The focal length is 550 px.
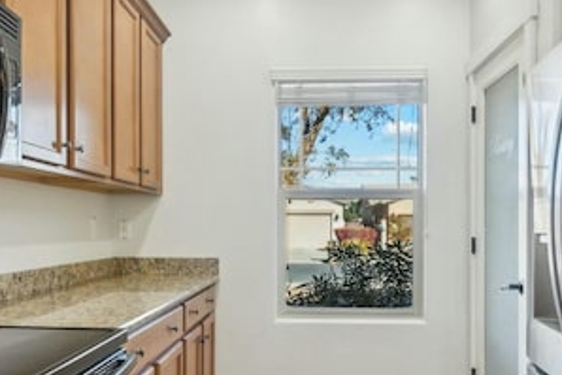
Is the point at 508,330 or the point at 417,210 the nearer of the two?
the point at 508,330

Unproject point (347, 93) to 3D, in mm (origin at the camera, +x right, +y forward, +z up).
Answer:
(408, 3395, 559)

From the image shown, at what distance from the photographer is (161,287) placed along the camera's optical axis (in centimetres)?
264

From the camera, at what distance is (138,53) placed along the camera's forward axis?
292 cm

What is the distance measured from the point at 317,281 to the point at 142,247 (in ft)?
3.60

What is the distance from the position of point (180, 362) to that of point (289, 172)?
146 centimetres

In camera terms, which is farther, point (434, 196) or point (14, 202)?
point (434, 196)

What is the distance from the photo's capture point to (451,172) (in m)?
3.26

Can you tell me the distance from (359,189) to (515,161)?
38.2 inches

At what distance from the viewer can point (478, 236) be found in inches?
123

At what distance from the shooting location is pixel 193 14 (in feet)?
11.4

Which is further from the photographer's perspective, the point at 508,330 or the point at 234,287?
the point at 234,287

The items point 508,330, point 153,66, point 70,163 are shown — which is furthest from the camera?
point 153,66

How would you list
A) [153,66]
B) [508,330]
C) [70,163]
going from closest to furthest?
[70,163]
[508,330]
[153,66]

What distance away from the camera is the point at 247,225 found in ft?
11.0

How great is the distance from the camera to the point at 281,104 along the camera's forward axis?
342cm

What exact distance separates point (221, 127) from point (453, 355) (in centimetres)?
196

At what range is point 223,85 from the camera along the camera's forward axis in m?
3.42

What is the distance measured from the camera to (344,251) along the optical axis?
3399mm

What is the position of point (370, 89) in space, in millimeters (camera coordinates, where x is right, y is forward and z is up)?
(544, 3380, 580)

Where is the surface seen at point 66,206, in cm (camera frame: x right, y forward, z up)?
(-106, 276, -10)

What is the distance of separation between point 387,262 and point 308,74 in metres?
1.24

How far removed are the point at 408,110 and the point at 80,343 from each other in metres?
2.56
